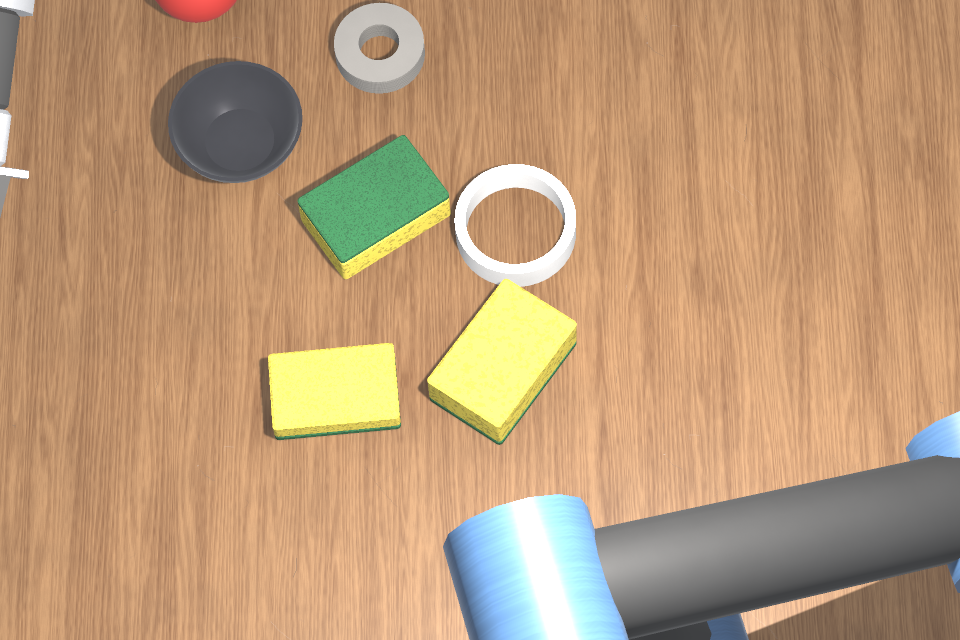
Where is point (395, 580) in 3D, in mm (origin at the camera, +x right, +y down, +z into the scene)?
(-62, 190, 2179)

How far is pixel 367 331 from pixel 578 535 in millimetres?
481

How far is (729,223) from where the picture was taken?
7.498ft

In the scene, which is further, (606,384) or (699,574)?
(606,384)

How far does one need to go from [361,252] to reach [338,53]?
180mm

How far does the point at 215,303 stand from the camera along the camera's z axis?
2.272 metres

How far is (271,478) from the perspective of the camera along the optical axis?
2.213 meters

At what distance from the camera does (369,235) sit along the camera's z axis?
2250 millimetres

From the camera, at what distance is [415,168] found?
2272 mm

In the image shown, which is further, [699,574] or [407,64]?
[407,64]

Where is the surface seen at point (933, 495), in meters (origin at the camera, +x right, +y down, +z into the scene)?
(0.295, 0.114, 1.936)

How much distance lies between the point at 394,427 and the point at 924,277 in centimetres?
41.9

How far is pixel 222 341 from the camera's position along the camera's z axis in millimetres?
2259

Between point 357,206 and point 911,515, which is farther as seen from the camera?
point 357,206

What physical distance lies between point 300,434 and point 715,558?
46.3cm

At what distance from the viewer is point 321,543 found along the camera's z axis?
219.2 cm

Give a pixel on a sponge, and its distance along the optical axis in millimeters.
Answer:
[374, 206], 2260 millimeters

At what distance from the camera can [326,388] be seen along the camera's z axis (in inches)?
87.20
